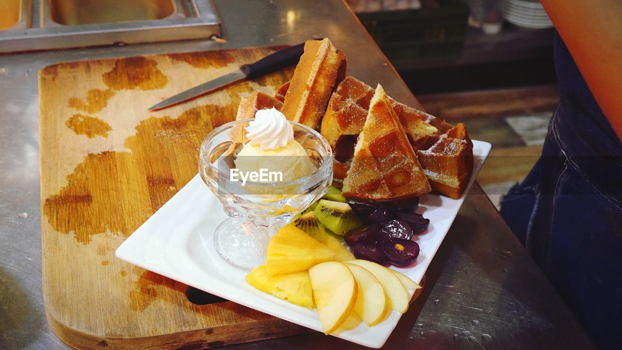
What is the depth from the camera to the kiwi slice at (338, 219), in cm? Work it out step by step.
Edge pixels: (321, 199), (347, 232)
Real span across the view ≈ 3.4 cm
Span in pixels = √((347 - 321)² + (232 - 199)²) = 42 px
Focal length ≈ 550 px
Distance = focal length · real span / span in pixels = 550 · 3.4 / 42 = 44.5 cm
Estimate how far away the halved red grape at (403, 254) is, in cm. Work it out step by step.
Edge pixels: (382, 250), (419, 250)
Real span across the view ≈ 2.8 cm
Span in pixels = 419 - 382 = 37 px
Distance = focal length · real span / span in pixels = 550 · 2.8 / 37 = 41.6 cm
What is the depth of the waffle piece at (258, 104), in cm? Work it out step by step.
Edge pixels: (236, 118), (283, 103)
Real span across the view ≈ 4.8 cm
Span in pixels = √((283 - 236)² + (118 - 103)²) = 49 px
Distance = focal length · real span / span in pixels = 550 · 4.8 / 49 = 53.9 cm
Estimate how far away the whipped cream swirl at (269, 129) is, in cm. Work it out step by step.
Edge pixels: (245, 128), (293, 129)
Real span across the view ≈ 3.6 cm
Span in pixels = √((293 - 245)² + (129 - 128)²) = 48 px
Distance = focal length · real span / span in pixels = 550 · 3.6 / 48 = 41.2 cm
